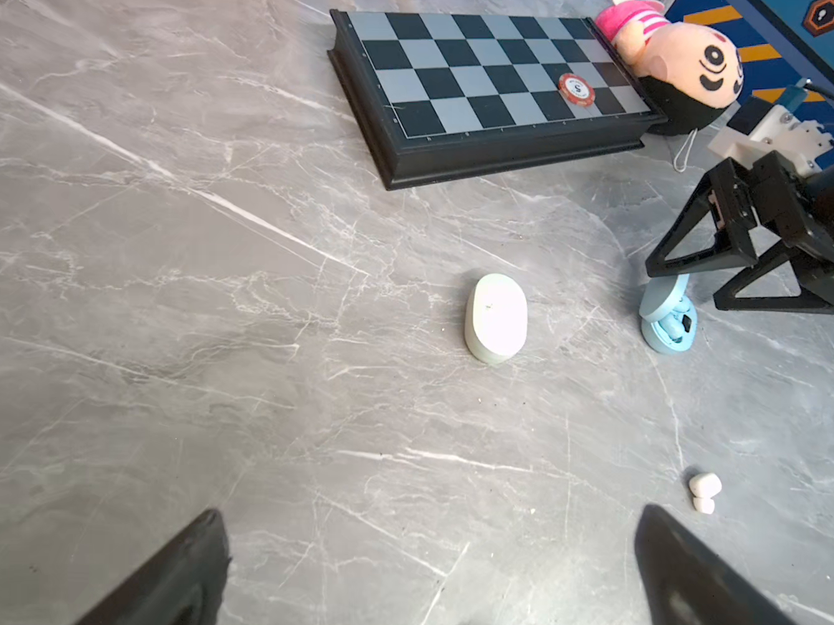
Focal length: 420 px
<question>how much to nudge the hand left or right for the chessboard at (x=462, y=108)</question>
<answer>30 millimetres to the right</answer>
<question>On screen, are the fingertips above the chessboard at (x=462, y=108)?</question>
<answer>No</answer>
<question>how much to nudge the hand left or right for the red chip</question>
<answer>146 millimetres to the right</answer>
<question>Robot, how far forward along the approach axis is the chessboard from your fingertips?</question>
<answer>About 322 millimetres</answer>
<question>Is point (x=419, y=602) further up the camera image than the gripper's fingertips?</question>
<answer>No</answer>
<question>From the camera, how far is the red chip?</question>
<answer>About 413 millimetres</answer>
